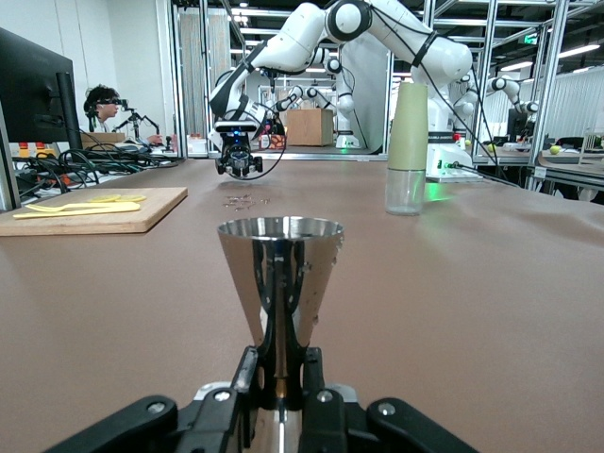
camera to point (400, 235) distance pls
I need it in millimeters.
around 550 mm
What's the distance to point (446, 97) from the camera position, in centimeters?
around 112 cm
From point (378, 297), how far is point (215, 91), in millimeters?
around 885 mm
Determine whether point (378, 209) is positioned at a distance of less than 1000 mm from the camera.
yes
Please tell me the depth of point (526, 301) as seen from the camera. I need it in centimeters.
around 34 cm
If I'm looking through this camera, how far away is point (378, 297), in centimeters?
around 34 cm
